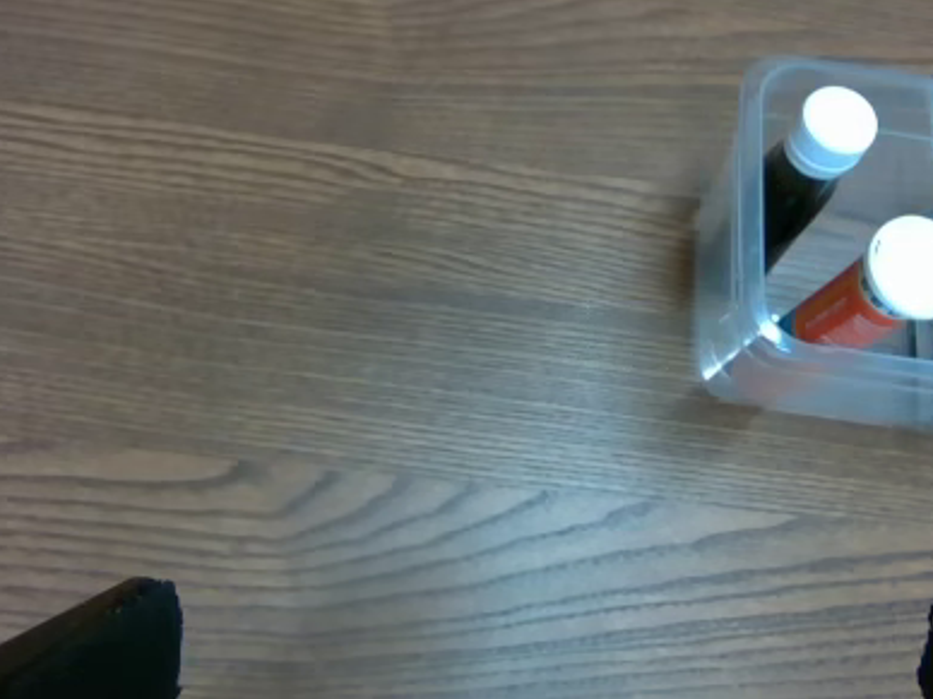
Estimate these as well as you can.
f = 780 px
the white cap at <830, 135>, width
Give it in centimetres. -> 2.6 cm
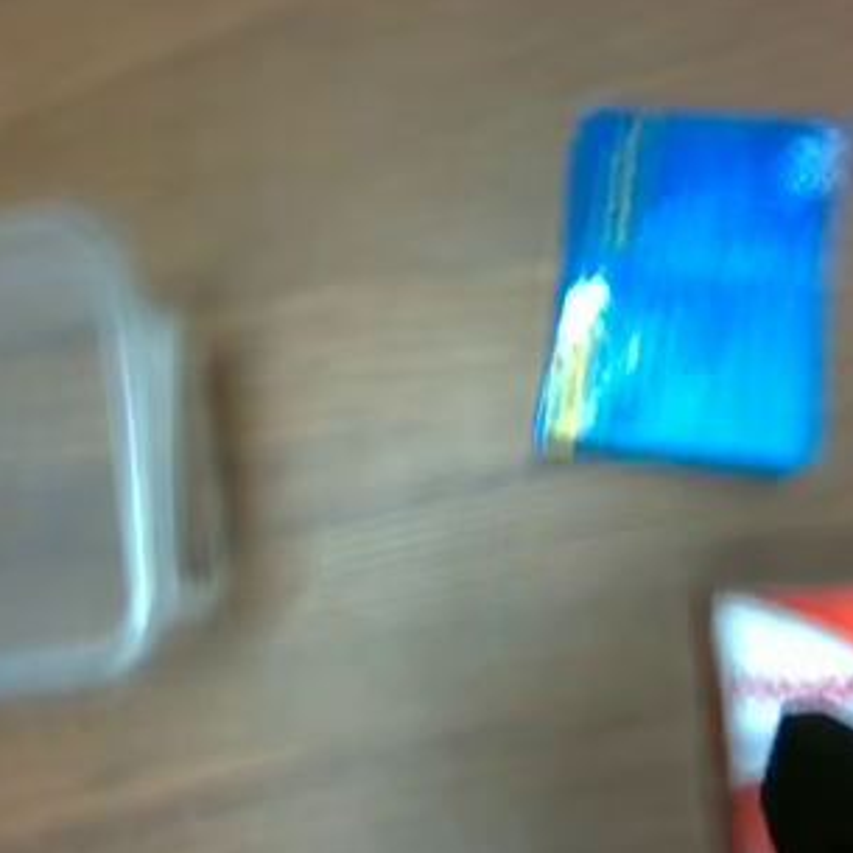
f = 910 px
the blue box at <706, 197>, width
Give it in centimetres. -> 7.9 cm
